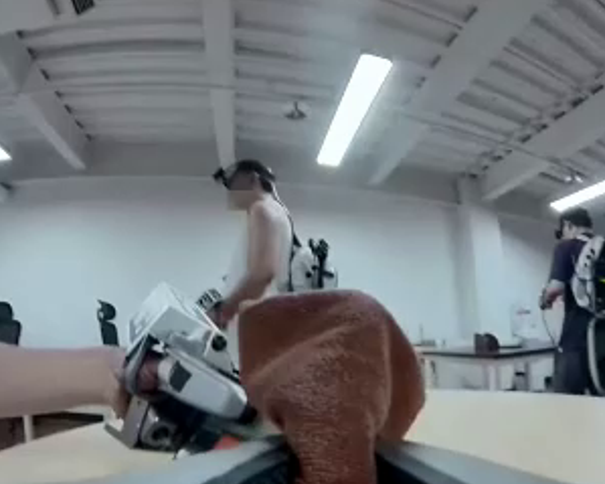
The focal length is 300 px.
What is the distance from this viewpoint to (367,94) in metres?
1.92

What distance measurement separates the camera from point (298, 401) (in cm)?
9.1

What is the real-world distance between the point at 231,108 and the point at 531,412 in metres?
2.87

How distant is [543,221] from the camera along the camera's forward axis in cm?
410.0

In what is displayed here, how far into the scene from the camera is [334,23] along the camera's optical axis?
6.720 ft

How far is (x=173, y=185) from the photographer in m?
3.48

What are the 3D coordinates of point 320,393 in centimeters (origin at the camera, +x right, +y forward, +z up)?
(0.5, 9.0, -4.9)

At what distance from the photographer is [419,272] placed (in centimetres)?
360.4

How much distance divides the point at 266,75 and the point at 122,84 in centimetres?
133.7

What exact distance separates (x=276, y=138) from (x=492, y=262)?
3119 millimetres

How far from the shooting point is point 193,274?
323.4 centimetres

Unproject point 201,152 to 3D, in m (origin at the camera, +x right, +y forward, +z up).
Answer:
(-1.200, 3.585, 1.066)

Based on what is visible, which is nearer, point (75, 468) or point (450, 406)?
point (75, 468)

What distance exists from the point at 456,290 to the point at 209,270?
9.974 feet

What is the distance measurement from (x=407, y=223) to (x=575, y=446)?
368.8 cm

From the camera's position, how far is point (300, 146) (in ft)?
11.86

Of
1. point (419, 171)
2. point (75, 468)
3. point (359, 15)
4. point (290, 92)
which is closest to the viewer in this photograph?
point (75, 468)

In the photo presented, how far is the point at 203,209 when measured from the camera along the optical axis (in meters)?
3.45

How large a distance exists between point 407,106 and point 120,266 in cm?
339.9

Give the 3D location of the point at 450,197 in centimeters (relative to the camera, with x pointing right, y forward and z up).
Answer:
(203.2, 396.5, 66.5)

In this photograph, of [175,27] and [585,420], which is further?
[175,27]

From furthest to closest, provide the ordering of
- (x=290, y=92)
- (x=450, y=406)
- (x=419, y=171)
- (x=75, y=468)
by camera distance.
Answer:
(x=419, y=171) → (x=290, y=92) → (x=450, y=406) → (x=75, y=468)
